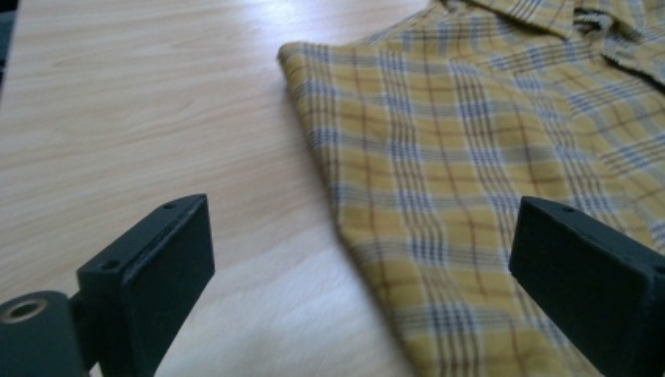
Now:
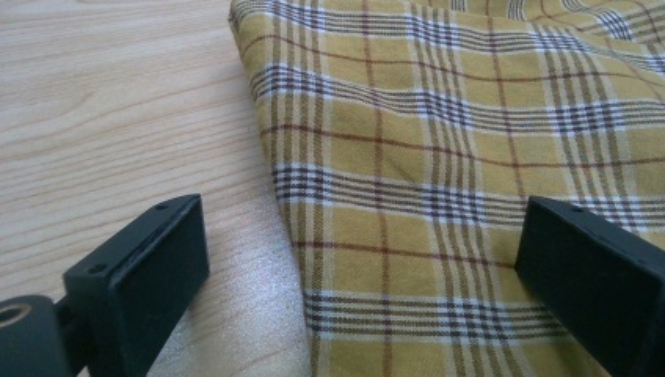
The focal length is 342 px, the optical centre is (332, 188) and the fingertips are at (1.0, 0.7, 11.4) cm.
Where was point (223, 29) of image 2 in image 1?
[271, 63]
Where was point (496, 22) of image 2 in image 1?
[429, 59]
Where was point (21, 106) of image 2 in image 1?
[152, 107]
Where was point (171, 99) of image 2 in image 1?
[242, 103]
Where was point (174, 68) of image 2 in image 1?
[242, 86]
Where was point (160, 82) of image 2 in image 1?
[233, 94]
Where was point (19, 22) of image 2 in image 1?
[137, 60]
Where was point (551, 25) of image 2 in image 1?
[460, 62]
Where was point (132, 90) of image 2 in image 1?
[216, 99]
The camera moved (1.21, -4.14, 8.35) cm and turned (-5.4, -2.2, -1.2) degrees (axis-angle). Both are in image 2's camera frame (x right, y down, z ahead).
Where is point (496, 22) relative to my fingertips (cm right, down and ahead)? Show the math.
Match in image 1: (429, 59)
Lens distortion: small
Without the rotation = (429, 59) rotated by (5.4, 2.2, 1.2) degrees = (451, 21)
Parallax in x = 451 - 496 = -45 px
Pixels from centre = 451 - 332 = 119 px
Depth = (focal length * move right - pixels from centre * move ahead) / parallax = (342 * 1.21 - 119 * 8.35) / (-45) = (413.82 - 993.65) / (-45) = -579.83 / (-45) = 12.9 cm
Right of the camera = (x - centre x) * depth / focal length = (496 - 332) * 12.9 / 342 = 6.2 cm
Down from the camera = (y - centre y) * depth / focal length = (22 - 188) * 12.9 / 342 = -6.3 cm
Offset = (right, down, depth) - fingertips = (6.2, -6.3, 12.9) - (1.0, 0.7, 11.4) = (5.2, -7.0, 1.5) cm
Between the fingers? no
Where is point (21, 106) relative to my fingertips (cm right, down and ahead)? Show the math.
Match in image 1: (152, 107)
Lens distortion: small
Without the rotation = (152, 107) rotated by (5.4, 2.2, 1.2) degrees = (166, 70)
Parallax in x = 166 - 21 = 145 px
Pixels from centre = 166 - 332 = -166 px
Depth = (focal length * move right - pixels from centre * move ahead) / parallax = (342 * 1.21 - (-166) * 8.35) / 145 = (413.82 - (-1386.1)) / 145 = 1799.92 / 145 = 12.4 cm
Right of the camera = (x - centre x) * depth / focal length = (21 - 332) * 12.4 / 342 = -11.3 cm
Down from the camera = (y - centre y) * depth / focal length = (106 - 188) * 12.4 / 342 = -3.0 cm
Offset = (right, down, depth) - fingertips = (-11.3, -3.0, 12.4) - (1.0, 0.7, 11.4) = (-12.3, -3.7, 1.0) cm
Between the fingers? no
